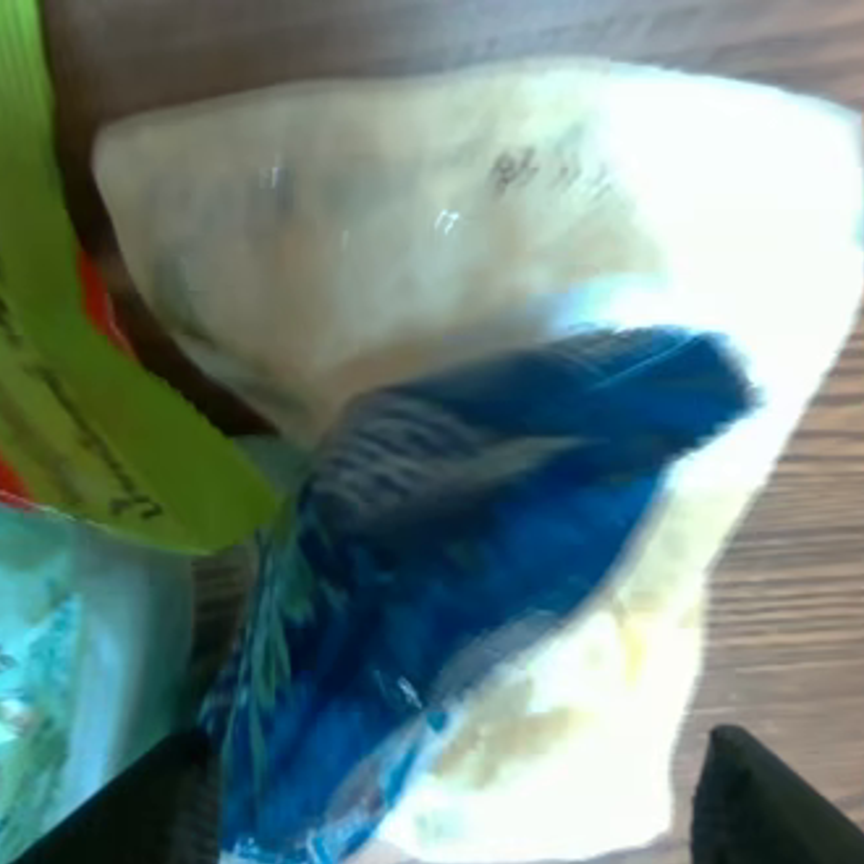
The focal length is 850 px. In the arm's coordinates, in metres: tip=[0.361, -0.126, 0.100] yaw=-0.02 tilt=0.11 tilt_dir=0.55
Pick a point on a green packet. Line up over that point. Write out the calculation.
Green packet: at (85, 443)
Spot straight below the gripper: (434, 746)
Error right in the picture ≈ -0.043 m
Error up in the picture ≈ 0.029 m
Picture right, in the arm's axes = (cos(yaw), sin(yaw)) = (cos(-0.02), sin(-0.02)) = (1.000, -0.020)
Picture up, in the arm's axes = (-sin(yaw), cos(yaw)) = (0.020, 1.000)
Move = error right * picture right + error up * picture up = -0.043 * (1.000, -0.020) + 0.029 * (0.020, 1.000) = (-0.042, 0.030) m
Goal = tip + move = (0.361, -0.126) + (-0.042, 0.030) = (0.319, -0.096) m
Length of the move = sqrt((-0.042)^2 + 0.030^2) = 0.052 m
Lined up before the move (within 0.02 m)? 0.052 >= 0.02, so no
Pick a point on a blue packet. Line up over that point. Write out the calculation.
Blue packet: at (446, 540)
Spot straight below the gripper: (434, 746)
Error right in the picture ≈ 0.001 m
Error up in the picture ≈ 0.025 m
Picture right, in the arm's axes = (cos(yaw), sin(yaw)) = (cos(-0.02), sin(-0.02)) = (1.000, -0.020)
Picture up, in the arm's axes = (-sin(yaw), cos(yaw)) = (0.020, 1.000)
Move = error right * picture right + error up * picture up = 0.001 * (1.000, -0.020) + 0.025 * (0.020, 1.000) = (0.002, 0.025) m
Goal = tip + move = (0.361, -0.126) + (0.002, 0.025) = (0.363, -0.101) m
Length of the move = sqrt(0.002^2 + 0.025^2) = 0.025 m
Lined up before the move (within 0.02 m)? 0.025 >= 0.02, so no
